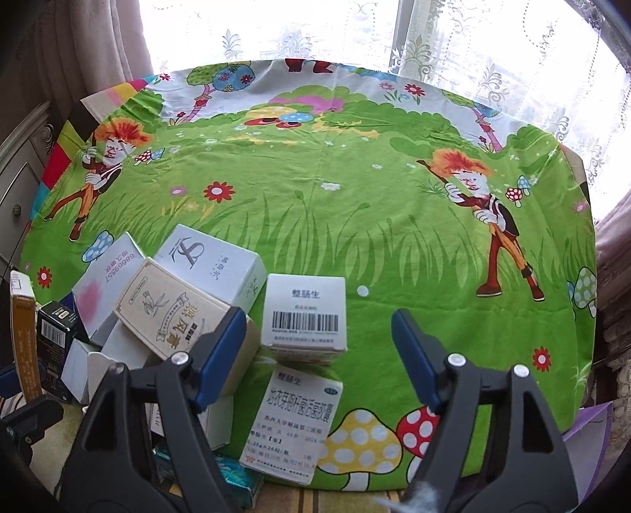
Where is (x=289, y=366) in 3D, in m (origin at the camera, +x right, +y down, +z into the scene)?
(-0.017, 0.068, 0.124)

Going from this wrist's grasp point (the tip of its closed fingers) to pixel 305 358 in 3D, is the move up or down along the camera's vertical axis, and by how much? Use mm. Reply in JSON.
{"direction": "down", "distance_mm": 23}

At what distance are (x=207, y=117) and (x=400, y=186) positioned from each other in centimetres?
36.6

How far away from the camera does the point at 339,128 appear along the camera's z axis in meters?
0.345

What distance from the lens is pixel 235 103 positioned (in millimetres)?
405

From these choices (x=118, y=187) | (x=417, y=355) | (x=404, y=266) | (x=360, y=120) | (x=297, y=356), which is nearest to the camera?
(x=417, y=355)

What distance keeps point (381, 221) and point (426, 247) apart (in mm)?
52

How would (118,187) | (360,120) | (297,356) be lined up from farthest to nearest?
(360,120) → (118,187) → (297,356)

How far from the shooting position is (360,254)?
0.212m

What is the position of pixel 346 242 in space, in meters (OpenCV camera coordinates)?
(0.024, -0.003, 0.220)

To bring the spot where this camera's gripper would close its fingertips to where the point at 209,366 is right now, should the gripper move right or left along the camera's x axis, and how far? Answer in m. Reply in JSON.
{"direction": "left", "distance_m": 0.041}

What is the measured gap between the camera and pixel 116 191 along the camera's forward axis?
0.846ft

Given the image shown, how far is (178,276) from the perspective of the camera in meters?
0.153

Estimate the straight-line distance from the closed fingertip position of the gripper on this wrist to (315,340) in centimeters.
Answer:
2.6

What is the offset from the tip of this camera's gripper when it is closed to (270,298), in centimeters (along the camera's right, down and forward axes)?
(-2.5, -1.1, -1.6)

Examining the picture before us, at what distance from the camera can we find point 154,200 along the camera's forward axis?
245mm

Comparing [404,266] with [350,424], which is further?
[404,266]

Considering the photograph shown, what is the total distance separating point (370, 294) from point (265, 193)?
0.151m

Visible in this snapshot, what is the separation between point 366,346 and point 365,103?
1.346 feet

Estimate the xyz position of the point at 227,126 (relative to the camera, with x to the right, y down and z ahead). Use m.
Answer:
(-0.151, -0.196, 0.347)

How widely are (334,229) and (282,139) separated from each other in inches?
7.00

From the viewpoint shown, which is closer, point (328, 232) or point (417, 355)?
point (417, 355)

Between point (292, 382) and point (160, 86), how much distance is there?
625mm

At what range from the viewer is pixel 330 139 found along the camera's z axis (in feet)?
1.060

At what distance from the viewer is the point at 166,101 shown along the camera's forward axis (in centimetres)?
38.4

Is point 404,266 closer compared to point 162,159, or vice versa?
point 404,266

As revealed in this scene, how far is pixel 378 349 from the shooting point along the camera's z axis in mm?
166
